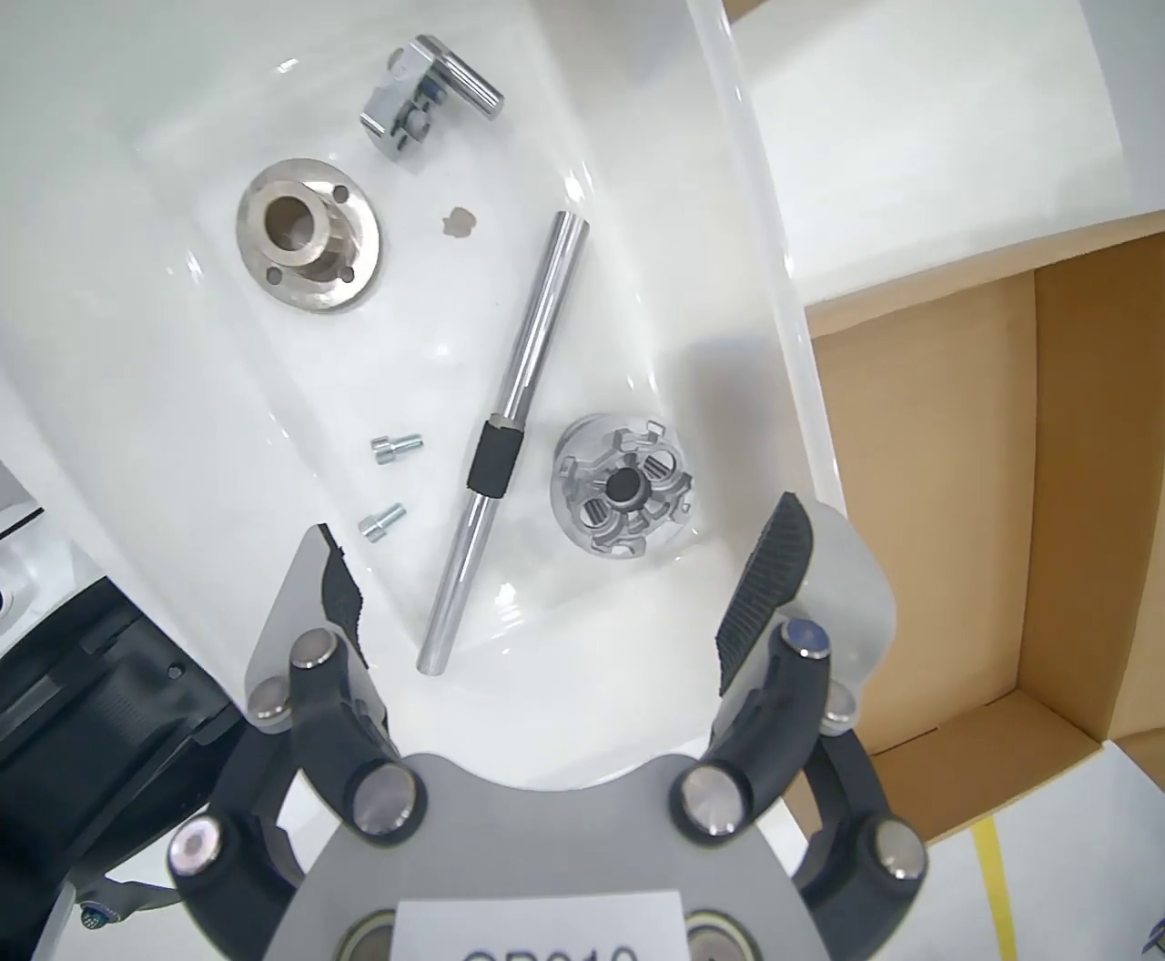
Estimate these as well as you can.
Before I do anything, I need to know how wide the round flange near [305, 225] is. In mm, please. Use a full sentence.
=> The round flange near [305, 225] has a width of 61 mm.
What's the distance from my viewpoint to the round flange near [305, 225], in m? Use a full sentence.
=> Along the camera's viewing axis, the round flange near [305, 225] is 0.167 m out.
